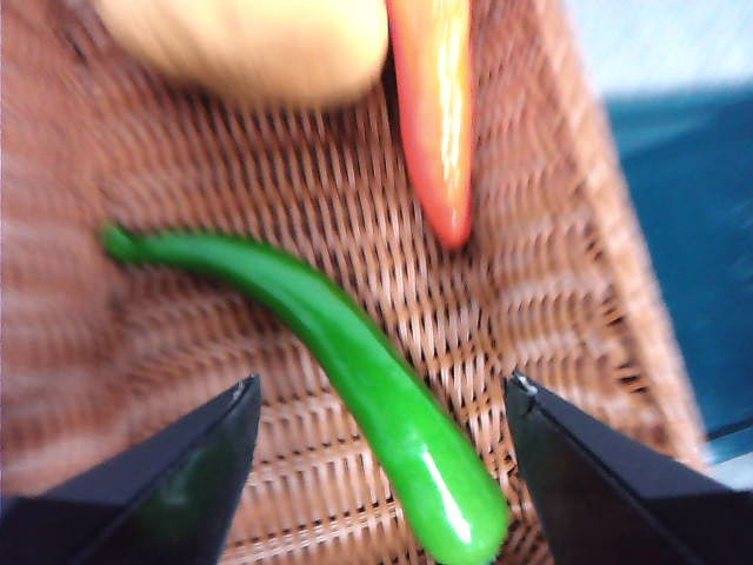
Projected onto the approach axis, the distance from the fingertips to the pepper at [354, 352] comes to 1.8 inches.
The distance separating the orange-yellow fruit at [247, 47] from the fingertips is 4.7 inches.
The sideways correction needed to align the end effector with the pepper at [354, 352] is 0.4 inches left.
